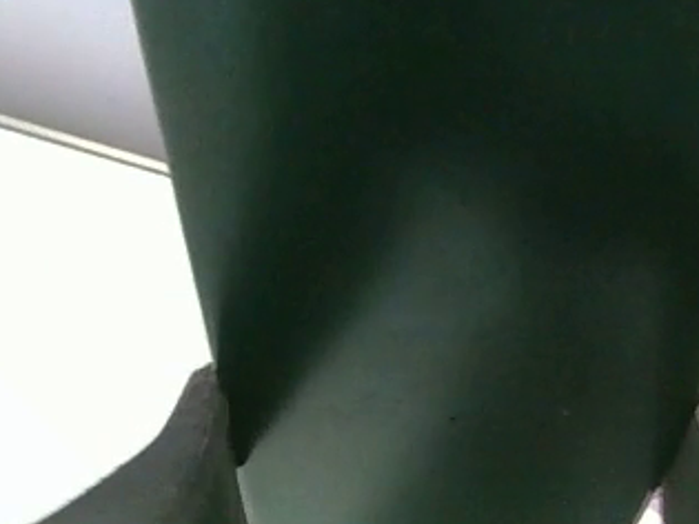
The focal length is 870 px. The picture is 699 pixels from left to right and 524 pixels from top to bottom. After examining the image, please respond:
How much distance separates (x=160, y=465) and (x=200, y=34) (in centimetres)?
4.9

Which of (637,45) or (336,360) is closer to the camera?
(637,45)

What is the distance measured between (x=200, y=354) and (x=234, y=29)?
605mm

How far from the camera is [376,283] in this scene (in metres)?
0.10

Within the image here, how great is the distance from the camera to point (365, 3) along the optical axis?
0.258ft

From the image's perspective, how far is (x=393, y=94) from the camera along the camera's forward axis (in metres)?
0.09

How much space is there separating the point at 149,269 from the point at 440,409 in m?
0.62

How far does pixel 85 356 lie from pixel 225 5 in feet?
1.92

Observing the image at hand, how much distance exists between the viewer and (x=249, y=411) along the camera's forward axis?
0.12 m

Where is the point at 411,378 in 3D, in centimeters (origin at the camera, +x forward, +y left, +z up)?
(11.1, -0.8, -1.5)

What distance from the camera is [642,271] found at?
9.2cm

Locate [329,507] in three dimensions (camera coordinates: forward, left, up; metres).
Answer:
(0.134, 0.003, -0.037)

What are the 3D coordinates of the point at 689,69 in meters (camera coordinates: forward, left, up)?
(0.075, -0.031, 0.018)

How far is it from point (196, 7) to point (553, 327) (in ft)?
0.17

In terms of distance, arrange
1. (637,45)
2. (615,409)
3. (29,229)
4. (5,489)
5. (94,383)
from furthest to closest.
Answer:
1. (29,229)
2. (94,383)
3. (5,489)
4. (615,409)
5. (637,45)

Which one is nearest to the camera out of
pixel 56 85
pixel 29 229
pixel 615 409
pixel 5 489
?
pixel 615 409

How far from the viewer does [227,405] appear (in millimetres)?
122

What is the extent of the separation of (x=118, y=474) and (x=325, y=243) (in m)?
0.04

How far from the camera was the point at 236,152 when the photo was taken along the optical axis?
0.09m

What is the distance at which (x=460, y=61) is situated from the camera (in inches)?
3.17

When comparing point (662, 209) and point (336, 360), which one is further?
point (336, 360)

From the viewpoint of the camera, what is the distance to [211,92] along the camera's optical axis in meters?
0.09

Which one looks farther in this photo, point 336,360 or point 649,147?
point 336,360
